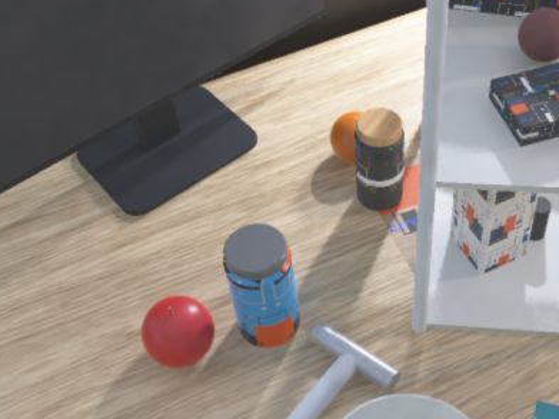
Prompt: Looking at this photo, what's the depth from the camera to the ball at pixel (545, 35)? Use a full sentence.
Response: The z-distance from the camera to the ball at pixel (545, 35) is 83.8 centimetres.

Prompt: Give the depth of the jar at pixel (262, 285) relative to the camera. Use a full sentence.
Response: The estimated depth of the jar at pixel (262, 285) from the camera is 88.5 centimetres.

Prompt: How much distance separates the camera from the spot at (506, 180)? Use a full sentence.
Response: The scene depth at the spot at (506, 180) is 77.7 centimetres.

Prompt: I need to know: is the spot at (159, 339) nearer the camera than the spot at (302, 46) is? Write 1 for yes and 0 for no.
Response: 1

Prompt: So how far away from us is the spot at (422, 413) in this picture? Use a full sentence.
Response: From the viewpoint of this photo, the spot at (422, 413) is 86.9 centimetres away.

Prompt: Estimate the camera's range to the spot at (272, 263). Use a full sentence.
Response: In camera coordinates, the spot at (272, 263) has a depth of 87.7 centimetres.

